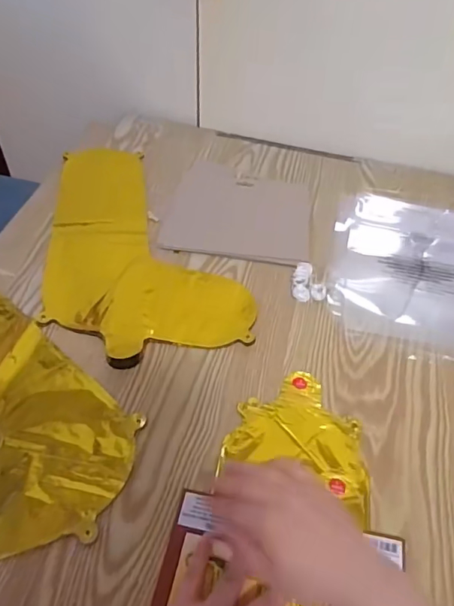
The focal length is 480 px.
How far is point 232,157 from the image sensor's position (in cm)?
79.0

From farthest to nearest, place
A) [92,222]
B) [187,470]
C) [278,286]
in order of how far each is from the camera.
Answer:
[92,222] → [278,286] → [187,470]

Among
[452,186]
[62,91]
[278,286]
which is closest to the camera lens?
[278,286]

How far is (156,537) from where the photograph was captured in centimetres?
40.4

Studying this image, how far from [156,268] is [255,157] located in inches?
12.12

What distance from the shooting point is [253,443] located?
465mm

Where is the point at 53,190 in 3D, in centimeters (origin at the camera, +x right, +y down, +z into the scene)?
(-25.7, -16.6, 71.1)

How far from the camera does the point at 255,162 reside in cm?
79.1

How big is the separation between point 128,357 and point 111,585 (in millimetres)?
212

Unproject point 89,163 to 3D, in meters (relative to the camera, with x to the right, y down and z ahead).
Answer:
(-0.212, -0.216, 0.742)

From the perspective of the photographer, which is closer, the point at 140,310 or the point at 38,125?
the point at 140,310

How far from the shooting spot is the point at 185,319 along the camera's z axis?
55.3cm

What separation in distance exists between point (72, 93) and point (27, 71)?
93mm

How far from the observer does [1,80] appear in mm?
966

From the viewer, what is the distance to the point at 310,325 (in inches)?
22.19

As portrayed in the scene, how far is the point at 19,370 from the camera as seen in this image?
0.50 m

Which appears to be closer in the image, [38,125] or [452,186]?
[452,186]

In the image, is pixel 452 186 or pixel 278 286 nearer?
pixel 278 286

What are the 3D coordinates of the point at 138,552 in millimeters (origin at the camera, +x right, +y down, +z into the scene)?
(-73, 205, 396)

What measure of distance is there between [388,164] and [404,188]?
66mm

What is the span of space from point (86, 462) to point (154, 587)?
0.12 m

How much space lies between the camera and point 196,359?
1.722 feet

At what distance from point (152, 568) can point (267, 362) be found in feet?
0.75
